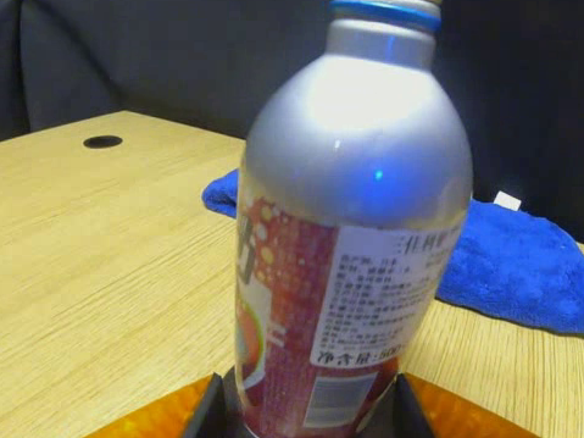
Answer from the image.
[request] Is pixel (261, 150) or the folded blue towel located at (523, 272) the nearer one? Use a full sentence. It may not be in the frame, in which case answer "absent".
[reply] Between pixel (261, 150) and the folded blue towel located at (523, 272), the one closer to the camera is pixel (261, 150).
